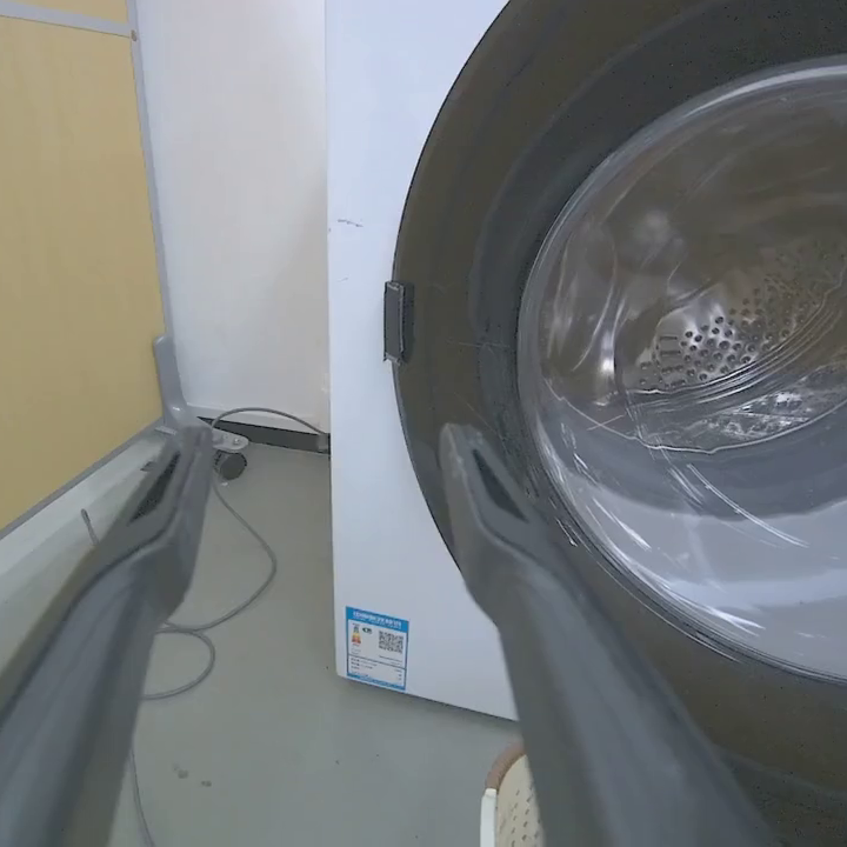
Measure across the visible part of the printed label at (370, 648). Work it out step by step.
Real span ≈ 6.7 cm
Edge pixels: (347, 647), (406, 650)
Span in pixels = √((406 − 347)² + (650 − 647)²) = 59 px
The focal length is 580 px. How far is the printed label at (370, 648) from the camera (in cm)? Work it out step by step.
Depth = focal length × real span ÷ span in pixels = 580 × 6.7 ÷ 59 = 65.9 cm
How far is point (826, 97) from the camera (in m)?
0.317
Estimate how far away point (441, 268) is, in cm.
40.8
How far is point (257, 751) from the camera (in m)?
0.629
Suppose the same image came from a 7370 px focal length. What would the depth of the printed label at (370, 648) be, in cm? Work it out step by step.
Depth = focal length × real span ÷ span in pixels = 7370 × 6.7 ÷ 59 = 836.9 cm
